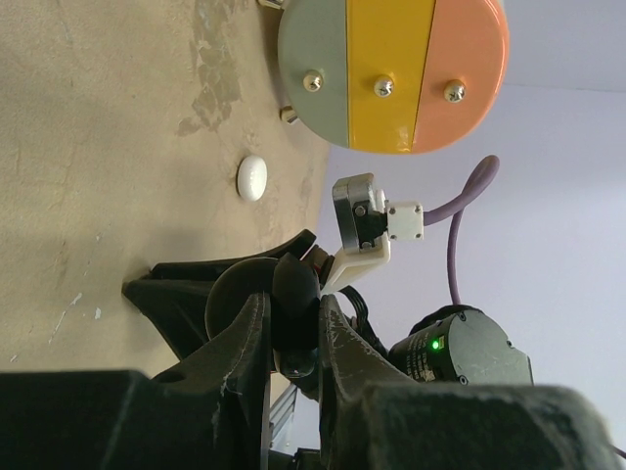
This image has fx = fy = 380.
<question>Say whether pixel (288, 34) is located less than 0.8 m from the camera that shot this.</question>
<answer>Yes</answer>
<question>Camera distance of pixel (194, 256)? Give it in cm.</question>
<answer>~34.3 cm</answer>
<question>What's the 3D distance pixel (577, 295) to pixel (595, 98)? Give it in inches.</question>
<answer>~16.5 in</answer>
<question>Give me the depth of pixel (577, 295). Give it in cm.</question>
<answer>~77.5 cm</answer>
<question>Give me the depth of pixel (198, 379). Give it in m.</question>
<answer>~0.070 m</answer>
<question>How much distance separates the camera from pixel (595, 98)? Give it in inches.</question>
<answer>~31.5 in</answer>
